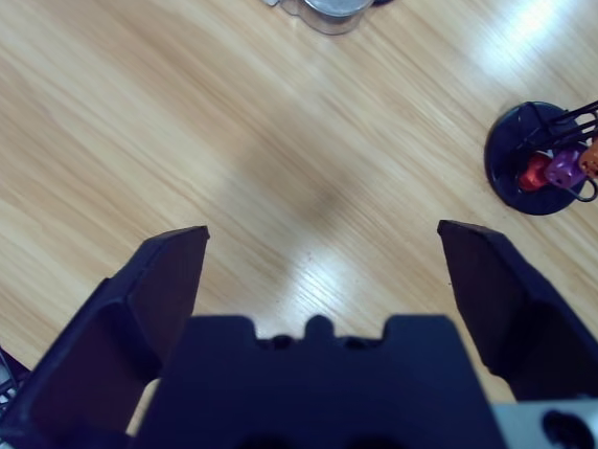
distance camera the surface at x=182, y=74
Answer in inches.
11 in
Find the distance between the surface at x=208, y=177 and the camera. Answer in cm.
29 cm
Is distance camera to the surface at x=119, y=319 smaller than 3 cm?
no
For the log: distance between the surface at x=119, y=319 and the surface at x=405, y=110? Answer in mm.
295 mm
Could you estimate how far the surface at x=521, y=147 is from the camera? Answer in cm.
29 cm
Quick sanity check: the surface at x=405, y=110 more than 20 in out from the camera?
no
